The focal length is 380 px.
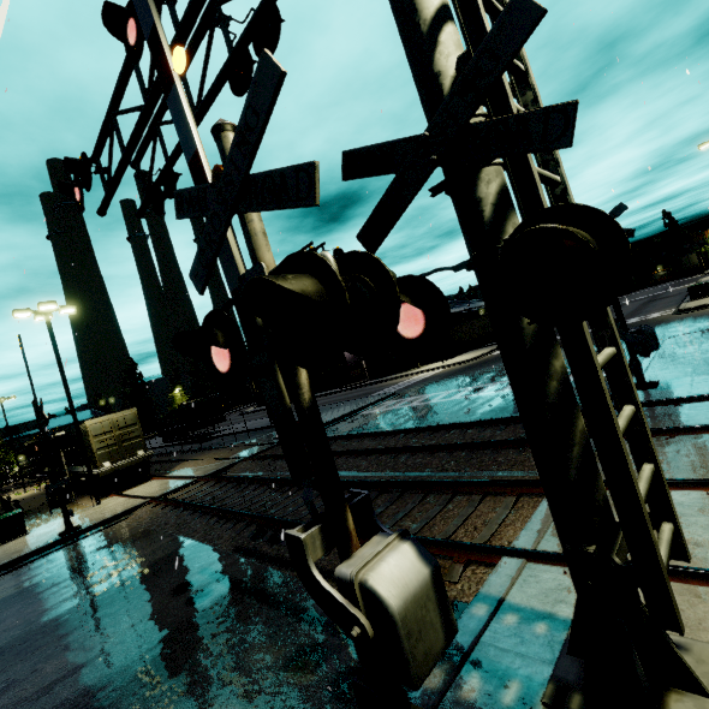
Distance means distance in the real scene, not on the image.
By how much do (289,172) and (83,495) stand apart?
27.9 m

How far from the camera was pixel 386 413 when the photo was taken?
840 inches

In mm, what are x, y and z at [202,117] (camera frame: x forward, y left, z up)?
(6352, 2552, 3980)

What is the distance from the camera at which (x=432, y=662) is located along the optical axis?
8.19 ft

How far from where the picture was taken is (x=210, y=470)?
730 inches

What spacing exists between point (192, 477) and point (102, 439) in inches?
273

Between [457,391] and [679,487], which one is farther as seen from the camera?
[457,391]

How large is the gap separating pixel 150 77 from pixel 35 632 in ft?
34.2

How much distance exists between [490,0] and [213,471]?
18.7m

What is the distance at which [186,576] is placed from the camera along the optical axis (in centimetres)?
813

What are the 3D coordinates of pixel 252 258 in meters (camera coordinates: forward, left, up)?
(2.97, 0.79, 0.74)

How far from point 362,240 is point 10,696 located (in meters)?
8.44

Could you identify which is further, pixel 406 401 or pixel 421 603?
pixel 406 401

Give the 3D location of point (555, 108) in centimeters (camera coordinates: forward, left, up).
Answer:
(222, -116, 142)

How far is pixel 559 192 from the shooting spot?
3.12 metres

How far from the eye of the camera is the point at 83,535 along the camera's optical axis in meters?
14.1

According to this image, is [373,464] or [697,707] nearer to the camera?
[697,707]

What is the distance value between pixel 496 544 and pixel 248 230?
5.55m

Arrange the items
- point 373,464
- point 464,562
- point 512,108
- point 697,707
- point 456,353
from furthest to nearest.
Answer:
point 456,353, point 373,464, point 464,562, point 697,707, point 512,108

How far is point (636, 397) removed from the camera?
3.03m

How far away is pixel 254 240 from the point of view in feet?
9.69

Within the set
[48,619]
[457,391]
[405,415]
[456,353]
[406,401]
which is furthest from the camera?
[456,353]

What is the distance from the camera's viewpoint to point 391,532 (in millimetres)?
3165
